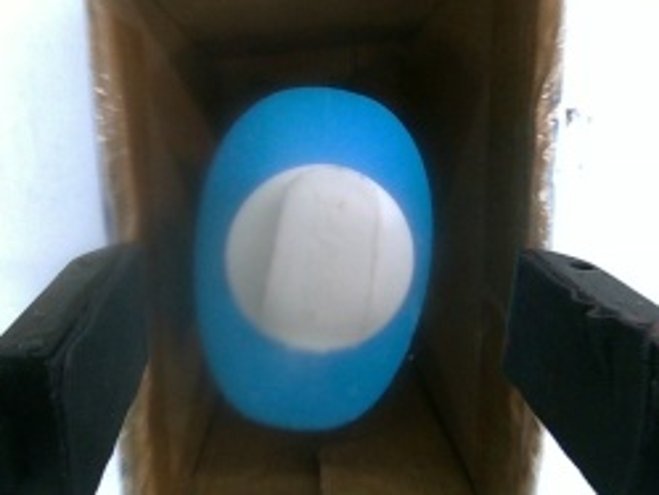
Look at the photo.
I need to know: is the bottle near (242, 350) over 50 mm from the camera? Yes.
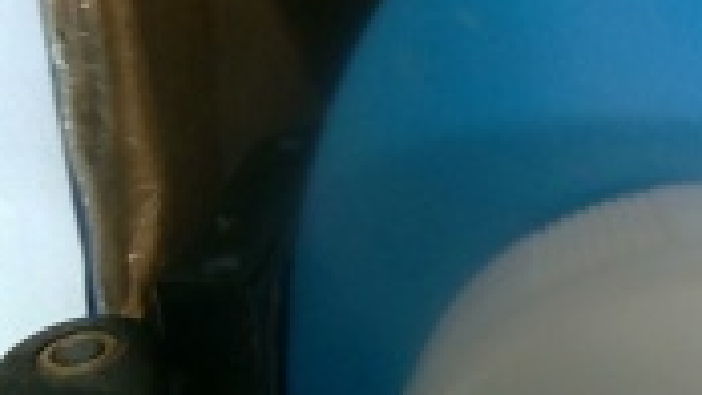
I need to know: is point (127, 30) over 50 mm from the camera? Yes.
